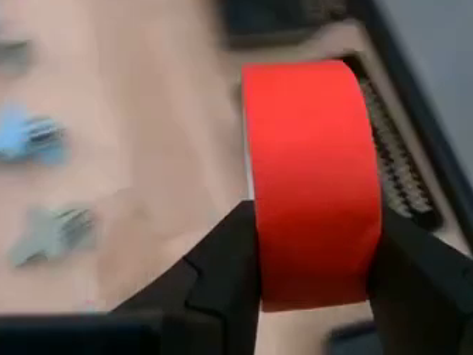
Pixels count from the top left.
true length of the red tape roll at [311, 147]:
5 centimeters
